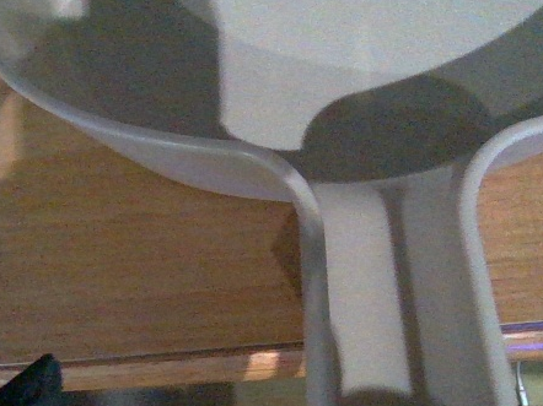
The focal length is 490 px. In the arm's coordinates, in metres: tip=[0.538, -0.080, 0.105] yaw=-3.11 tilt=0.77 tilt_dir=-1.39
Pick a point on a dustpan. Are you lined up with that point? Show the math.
Dustpan: at (302, 59)
Where the gripper would land if lowered vertically: (254, 382)
Error right in the picture ≈ 0.017 m
Error up in the picture ≈ 0.109 m
Picture right, in the arm's axes = (cos(yaw), sin(yaw)) = (cos(-3.11), sin(-3.11)) = (-1.000, -0.032)
Picture up, in the arm's axes = (-sin(yaw), cos(yaw)) = (0.032, -1.000)
Move = error right × picture right + error up × picture up = 0.017 × (-1.000, -0.032) + 0.109 × (0.032, -1.000) = (-0.014, -0.110) m
New position = tip + move = (0.538, -0.080) + (-0.014, -0.110) = (0.524, -0.190) m
Distance to move = √((-0.014)² + (-0.110)²) = 0.111 m
Lined up (within 0.02 m)? 0.111 ≥ 0.02, so no
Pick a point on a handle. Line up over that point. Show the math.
Handle: at (388, 341)
Where the gripper would land if lowered vertically: (254, 382)
Error right in the picture ≈ 0.027 m
Error up in the picture ≈ 0.007 m
Picture right, in the arm's axes = (cos(yaw), sin(yaw)) = (cos(-3.11), sin(-3.11)) = (-1.000, -0.032)
Picture up, in the arm's axes = (-sin(yaw), cos(yaw)) = (0.032, -1.000)
Move = error right × picture right + error up × picture up = 0.027 × (-1.000, -0.032) + 0.007 × (0.032, -1.000) = (-0.027, -0.008) m
New position = tip + move = (0.538, -0.080) + (-0.027, -0.008) = (0.511, -0.088) m
Distance to move = √((-0.027)² + (-0.008)²) = 0.028 m
Lined up already (within 0.02 m)? 0.028 ≥ 0.02, so no
